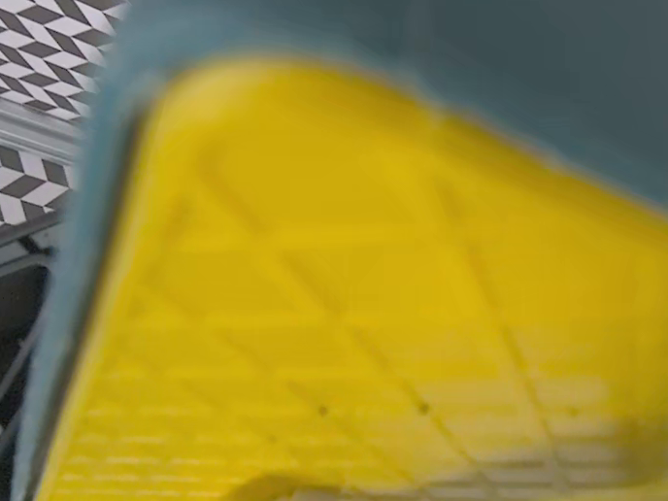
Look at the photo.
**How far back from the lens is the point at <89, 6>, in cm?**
52.8cm

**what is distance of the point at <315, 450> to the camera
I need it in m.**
0.084m

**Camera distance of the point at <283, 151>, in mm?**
37mm

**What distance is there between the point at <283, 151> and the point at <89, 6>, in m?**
0.553m

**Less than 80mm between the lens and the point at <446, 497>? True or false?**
false

